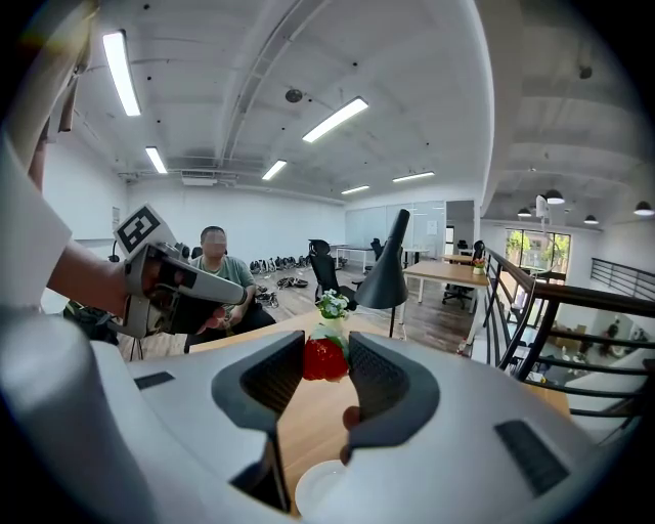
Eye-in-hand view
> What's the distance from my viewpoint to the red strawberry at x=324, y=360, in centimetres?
I'd say 9.4 centimetres.
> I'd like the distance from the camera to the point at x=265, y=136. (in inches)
It's 114.5 inches away.
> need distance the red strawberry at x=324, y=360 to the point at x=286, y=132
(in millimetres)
Straight line: 4170 millimetres.
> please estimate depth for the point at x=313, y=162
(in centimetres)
Approximately 444.3 centimetres.
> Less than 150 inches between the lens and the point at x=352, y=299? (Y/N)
Y
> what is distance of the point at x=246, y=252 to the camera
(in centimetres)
It's about 453.3 centimetres away.
